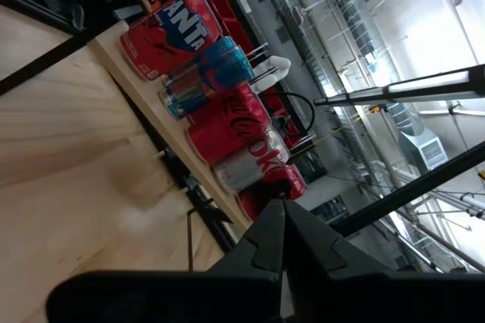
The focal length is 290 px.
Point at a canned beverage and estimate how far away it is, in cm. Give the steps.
Position in the image: (243, 169)
Endpoints: (221, 183), (282, 143)
Size in the image = sqrt((282 - 221)^2 + (183 - 143)^2) = 73 px
Physical size ≈ 11.9 cm
Distance = focal length * physical size / size in the image = 290 * 11.9 / 73 = 47.3 cm
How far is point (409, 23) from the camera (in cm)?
225.1
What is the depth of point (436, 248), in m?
3.272
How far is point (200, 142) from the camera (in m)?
0.438
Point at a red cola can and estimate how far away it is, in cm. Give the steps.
Position in the image: (233, 117)
Endpoints: (191, 143), (261, 102)
Size in the image = sqrt((261 - 191)^2 + (143 - 102)^2) = 81 px
Physical size ≈ 12.1 cm
Distance = focal length * physical size / size in the image = 290 * 12.1 / 81 = 43.3 cm
